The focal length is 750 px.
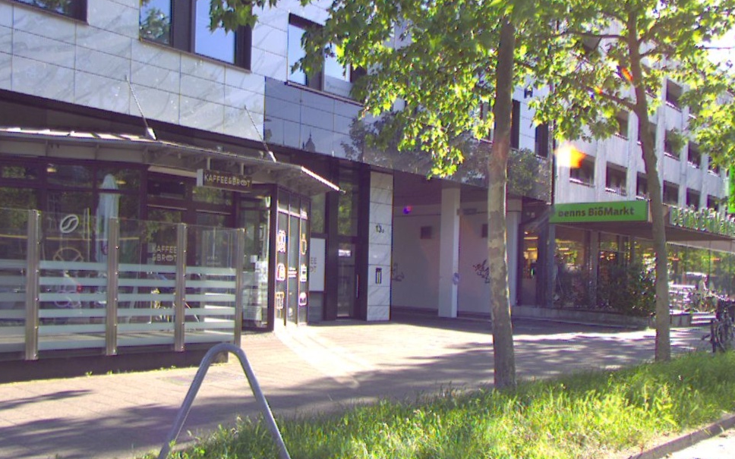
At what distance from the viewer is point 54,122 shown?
14.2m

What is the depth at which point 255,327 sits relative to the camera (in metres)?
15.8

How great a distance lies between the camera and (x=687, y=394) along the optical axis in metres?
9.03

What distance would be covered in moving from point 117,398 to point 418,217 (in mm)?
24337

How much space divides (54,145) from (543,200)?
65.4 feet

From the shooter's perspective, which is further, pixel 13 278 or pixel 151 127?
pixel 151 127

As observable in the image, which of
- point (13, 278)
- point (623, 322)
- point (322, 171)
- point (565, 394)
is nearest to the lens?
point (565, 394)

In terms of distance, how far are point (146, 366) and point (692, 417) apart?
6.77 m

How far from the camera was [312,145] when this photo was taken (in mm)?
18310

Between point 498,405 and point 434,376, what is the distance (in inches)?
154

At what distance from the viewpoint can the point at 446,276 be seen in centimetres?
2579

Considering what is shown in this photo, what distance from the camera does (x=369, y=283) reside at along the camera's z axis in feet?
71.0

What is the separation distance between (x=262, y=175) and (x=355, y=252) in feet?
22.0

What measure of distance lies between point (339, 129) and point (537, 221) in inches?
522

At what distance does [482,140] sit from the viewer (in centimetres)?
2449

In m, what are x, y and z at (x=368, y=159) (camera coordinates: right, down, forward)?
(-0.01, -1.74, 20.15)

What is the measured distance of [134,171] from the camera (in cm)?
1335

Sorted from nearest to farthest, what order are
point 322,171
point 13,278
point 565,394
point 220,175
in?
point 565,394 → point 13,278 → point 220,175 → point 322,171

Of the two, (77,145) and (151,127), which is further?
(151,127)

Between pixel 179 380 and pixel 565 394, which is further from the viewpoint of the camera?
pixel 179 380

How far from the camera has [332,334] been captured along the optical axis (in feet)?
52.7

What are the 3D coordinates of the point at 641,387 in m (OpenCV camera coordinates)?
(2.94, 1.66, 8.58)

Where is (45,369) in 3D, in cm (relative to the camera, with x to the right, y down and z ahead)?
(-413, 172, 914)
